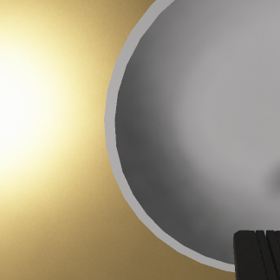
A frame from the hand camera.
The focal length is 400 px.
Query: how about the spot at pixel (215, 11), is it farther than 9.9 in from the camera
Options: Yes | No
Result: No
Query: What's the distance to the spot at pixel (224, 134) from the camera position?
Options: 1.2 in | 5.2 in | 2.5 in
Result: 5.2 in
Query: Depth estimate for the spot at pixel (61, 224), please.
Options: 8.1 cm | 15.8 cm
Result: 15.8 cm
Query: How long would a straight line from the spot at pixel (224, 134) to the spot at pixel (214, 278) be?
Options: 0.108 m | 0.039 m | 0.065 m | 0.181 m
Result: 0.065 m
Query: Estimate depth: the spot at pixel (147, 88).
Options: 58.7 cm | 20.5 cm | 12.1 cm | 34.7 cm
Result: 12.1 cm
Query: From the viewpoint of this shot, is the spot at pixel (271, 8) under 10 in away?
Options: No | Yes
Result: Yes
